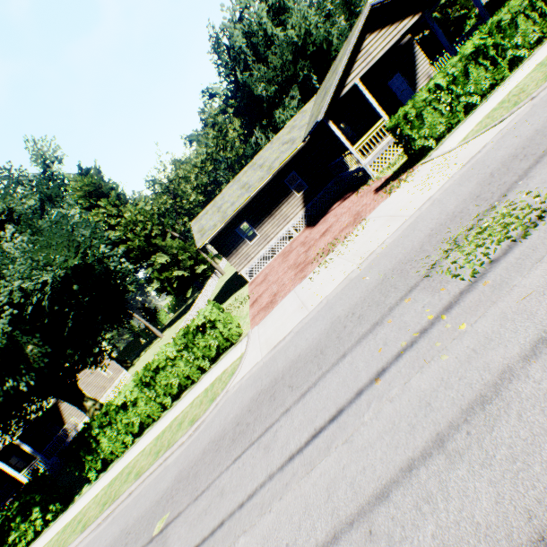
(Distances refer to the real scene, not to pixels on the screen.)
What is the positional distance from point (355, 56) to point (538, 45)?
769cm

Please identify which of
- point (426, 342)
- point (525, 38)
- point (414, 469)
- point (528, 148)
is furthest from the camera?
point (525, 38)

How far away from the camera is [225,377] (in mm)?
10165

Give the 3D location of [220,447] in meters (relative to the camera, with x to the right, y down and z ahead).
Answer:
(-1.31, 4.29, 7.05)

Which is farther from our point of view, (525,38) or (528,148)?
(525,38)

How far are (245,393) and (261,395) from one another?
97 cm

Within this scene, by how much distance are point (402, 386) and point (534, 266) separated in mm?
2607

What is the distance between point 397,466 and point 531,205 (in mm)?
5029

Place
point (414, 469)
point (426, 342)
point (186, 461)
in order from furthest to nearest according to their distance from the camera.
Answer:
1. point (186, 461)
2. point (426, 342)
3. point (414, 469)

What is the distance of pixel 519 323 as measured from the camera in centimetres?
375

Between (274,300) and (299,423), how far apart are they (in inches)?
307

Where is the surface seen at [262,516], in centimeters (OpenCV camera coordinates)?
(-18, 385, 454)

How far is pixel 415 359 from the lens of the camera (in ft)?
15.1

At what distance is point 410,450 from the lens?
358 centimetres

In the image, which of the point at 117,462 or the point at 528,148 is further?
the point at 117,462

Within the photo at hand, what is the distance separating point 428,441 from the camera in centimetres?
350

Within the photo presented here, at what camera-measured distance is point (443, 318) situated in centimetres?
477

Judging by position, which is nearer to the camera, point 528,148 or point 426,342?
point 426,342

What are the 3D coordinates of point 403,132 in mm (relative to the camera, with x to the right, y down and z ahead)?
(5297, -5772, 11753)

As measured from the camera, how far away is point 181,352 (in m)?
12.5

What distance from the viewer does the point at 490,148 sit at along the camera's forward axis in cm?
812

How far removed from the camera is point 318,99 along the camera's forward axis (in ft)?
64.6

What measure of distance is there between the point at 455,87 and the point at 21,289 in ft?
64.2
